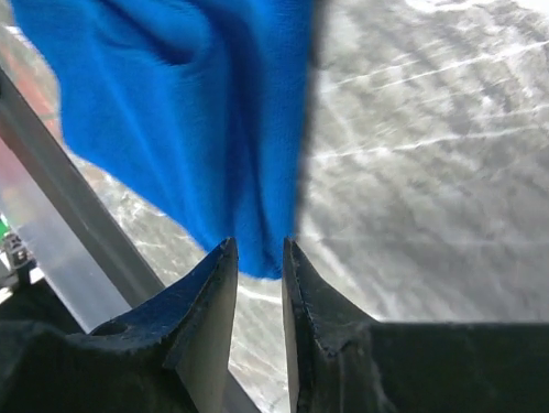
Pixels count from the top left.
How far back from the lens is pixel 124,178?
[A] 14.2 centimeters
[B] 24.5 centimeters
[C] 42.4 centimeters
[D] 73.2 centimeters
B
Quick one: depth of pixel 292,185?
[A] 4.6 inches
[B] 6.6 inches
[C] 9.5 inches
B
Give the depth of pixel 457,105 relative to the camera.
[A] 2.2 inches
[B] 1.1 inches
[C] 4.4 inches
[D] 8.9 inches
C
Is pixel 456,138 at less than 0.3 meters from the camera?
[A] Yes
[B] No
A
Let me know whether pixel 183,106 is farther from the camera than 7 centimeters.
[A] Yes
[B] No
A
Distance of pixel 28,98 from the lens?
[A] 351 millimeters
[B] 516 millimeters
A
